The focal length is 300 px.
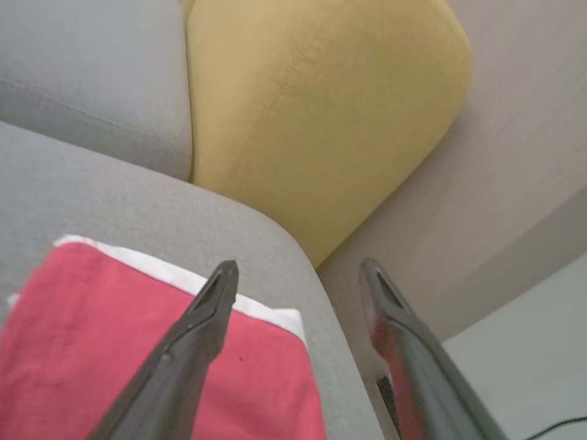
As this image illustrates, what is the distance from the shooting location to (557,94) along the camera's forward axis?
412mm

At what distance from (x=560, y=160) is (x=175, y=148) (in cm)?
52.5

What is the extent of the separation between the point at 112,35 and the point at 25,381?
60.9 cm

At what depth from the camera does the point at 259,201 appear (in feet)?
1.53

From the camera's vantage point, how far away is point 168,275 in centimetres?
21.1

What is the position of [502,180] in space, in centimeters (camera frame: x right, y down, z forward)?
(30.6, -5.8, 44.2)

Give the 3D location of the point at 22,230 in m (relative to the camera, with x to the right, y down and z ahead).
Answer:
(-0.163, 0.006, 0.177)

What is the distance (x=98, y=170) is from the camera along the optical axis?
0.875ft

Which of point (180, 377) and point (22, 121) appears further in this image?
point (22, 121)

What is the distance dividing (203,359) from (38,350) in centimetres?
12.0

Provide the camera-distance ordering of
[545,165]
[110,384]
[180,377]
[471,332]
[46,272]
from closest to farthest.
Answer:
1. [180,377]
2. [110,384]
3. [46,272]
4. [545,165]
5. [471,332]

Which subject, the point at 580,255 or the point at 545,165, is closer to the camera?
the point at 545,165

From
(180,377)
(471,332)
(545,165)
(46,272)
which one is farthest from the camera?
(471,332)

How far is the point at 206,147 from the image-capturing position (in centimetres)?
48.9

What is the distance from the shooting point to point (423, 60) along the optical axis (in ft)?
1.30

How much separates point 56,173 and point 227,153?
25.1 cm

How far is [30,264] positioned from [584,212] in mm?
604

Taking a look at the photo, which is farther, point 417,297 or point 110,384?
point 417,297

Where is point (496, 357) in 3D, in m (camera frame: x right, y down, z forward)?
(0.416, 0.281, 0.585)

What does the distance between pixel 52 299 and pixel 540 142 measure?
557 mm

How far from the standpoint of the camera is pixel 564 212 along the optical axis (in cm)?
39.0

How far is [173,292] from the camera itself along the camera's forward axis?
0.660 feet

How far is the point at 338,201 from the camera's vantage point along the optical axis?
1.651ft
